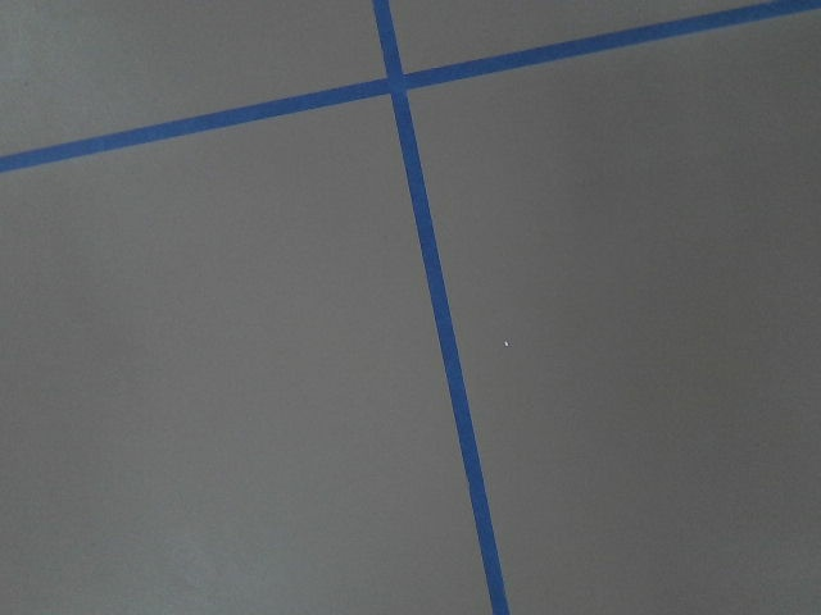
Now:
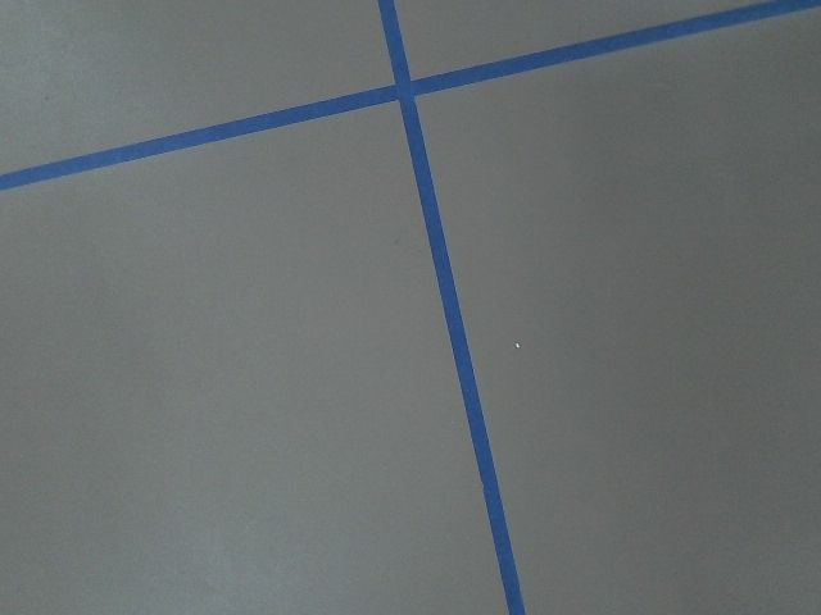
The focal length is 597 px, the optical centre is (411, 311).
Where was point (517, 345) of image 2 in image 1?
[506, 343]
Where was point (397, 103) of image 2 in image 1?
[388, 96]
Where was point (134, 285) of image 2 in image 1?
[115, 277]
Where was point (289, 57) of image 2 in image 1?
[278, 46]
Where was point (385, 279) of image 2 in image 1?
[373, 276]
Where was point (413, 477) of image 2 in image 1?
[399, 476]
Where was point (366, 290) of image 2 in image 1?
[353, 286]
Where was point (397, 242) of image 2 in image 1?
[385, 238]
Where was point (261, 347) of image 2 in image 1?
[245, 343]
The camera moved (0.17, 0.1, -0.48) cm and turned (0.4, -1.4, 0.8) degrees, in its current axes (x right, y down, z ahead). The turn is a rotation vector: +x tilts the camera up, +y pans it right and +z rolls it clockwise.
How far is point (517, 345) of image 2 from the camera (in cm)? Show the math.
Match in image 1: (506, 343)
Lens distortion: small
Without the rotation = (506, 343) rotated by (-0.4, 1.4, -0.8) degrees = (522, 346)
Parallax in x = 522 - 517 = 5 px, too small to triangulate
Depth ~ 37.5 cm
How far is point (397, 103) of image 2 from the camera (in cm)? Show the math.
Match in image 1: (388, 96)
Lens distortion: small
Without the rotation = (388, 96) rotated by (-0.4, 1.4, -0.8) degrees = (400, 101)
Parallax in x = 400 - 397 = 3 px, too small to triangulate
Depth ~ 37.7 cm
